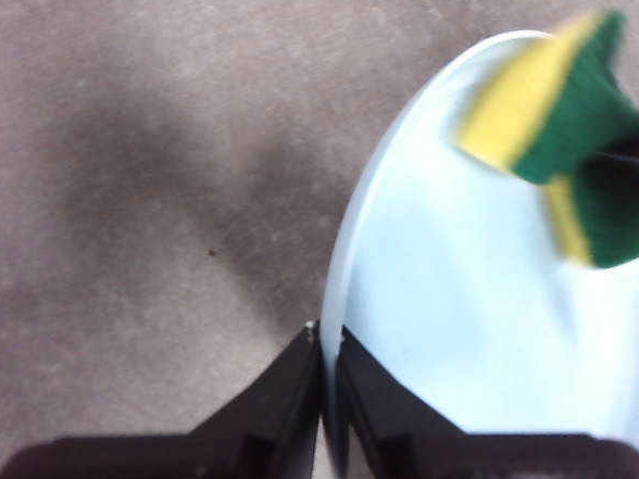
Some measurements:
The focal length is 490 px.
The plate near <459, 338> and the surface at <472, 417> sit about 1 inch from each other.
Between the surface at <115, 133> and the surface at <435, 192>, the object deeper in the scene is the surface at <115, 133>.
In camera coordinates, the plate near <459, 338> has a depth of 6 inches.
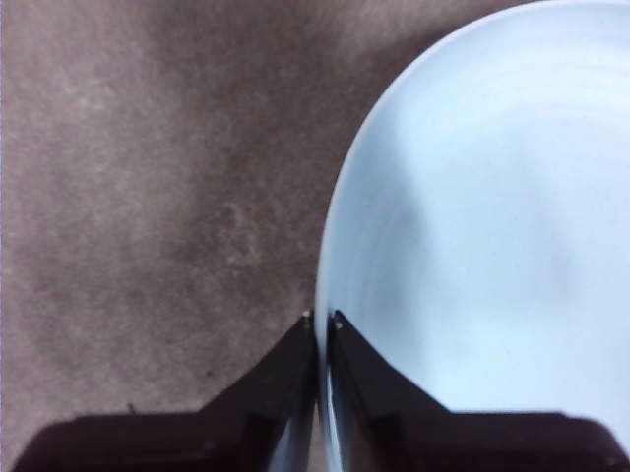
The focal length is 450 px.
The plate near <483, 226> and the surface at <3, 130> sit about 7 inches from each other.
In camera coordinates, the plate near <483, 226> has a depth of 6 inches.
